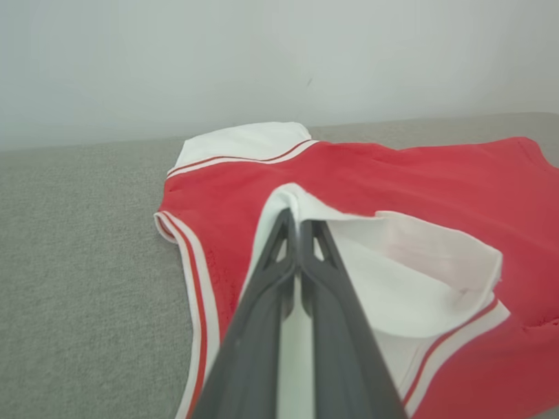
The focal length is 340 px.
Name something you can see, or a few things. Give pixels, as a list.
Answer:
- sleeve [418,270]

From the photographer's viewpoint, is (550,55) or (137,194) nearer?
(137,194)

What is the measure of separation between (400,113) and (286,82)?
23.8 cm

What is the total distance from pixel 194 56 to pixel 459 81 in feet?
1.587

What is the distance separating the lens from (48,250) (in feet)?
0.754

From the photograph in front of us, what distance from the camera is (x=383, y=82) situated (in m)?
0.566

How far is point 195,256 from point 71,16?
0.354 metres

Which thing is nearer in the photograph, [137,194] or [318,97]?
[137,194]

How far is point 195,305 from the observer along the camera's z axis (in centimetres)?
20.4

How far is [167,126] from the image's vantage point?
1.657 ft

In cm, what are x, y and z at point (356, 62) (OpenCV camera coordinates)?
(12.3, -23.5, 52.8)

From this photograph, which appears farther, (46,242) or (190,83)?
(190,83)

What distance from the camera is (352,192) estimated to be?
11.78 inches

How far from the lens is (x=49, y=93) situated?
0.429 m

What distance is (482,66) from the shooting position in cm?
60.7

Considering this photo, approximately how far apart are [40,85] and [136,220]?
0.985 ft

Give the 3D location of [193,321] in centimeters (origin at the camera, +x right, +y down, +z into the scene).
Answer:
(-5.0, 6.6, 19.9)

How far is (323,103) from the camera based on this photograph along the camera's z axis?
0.557 meters
